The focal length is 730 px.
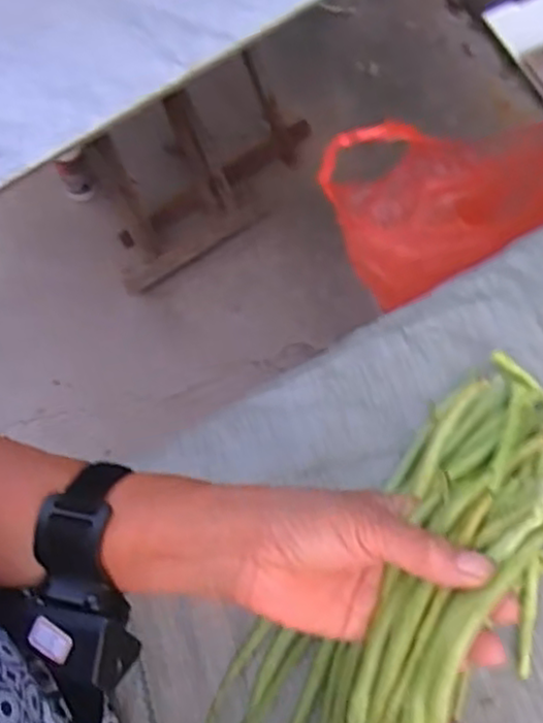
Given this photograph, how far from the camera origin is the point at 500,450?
47.6 centimetres

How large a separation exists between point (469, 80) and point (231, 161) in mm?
536

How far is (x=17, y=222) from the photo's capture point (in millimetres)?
1511

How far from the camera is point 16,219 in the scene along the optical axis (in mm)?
1524

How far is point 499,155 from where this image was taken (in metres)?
0.781

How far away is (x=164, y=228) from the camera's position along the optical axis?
1.446m

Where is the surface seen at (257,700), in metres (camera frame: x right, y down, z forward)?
(-0.009, 0.210, 0.433)

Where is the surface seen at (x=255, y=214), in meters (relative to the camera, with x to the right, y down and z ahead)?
(-0.033, -0.269, 1.411)

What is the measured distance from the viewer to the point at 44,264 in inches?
55.93

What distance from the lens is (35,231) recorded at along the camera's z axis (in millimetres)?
1462

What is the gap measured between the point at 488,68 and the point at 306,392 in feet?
4.284

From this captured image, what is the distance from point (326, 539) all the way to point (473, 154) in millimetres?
585

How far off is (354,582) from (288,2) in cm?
83.5

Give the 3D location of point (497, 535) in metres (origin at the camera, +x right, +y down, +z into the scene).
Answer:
(0.102, 0.081, 0.331)

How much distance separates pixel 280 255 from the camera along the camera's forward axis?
4.449 ft

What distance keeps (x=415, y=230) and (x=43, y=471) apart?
49.4 centimetres

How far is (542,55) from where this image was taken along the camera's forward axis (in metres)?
0.597
